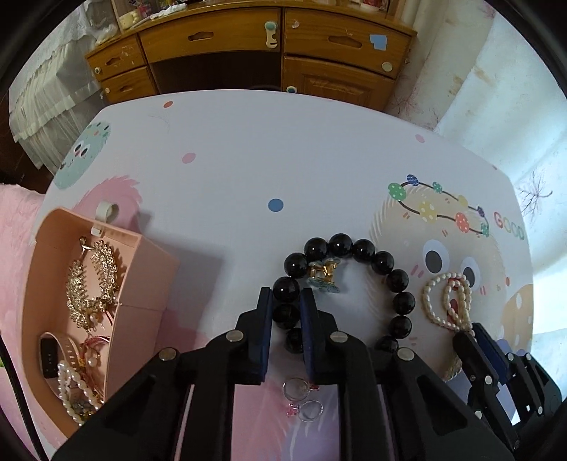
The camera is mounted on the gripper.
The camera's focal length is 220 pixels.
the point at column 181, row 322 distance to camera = 12.3 cm
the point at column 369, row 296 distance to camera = 13.1 cm
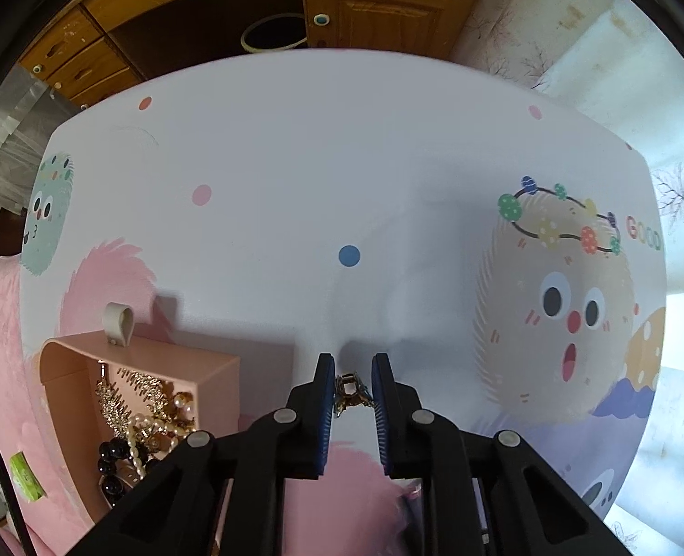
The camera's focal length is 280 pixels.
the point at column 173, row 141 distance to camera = 14.4 cm
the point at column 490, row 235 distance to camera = 14.2 cm
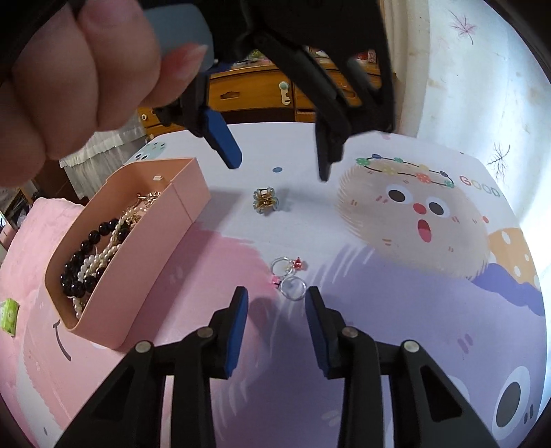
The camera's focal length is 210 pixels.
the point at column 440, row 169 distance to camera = 20.5 cm
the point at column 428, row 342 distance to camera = 9.7 cm
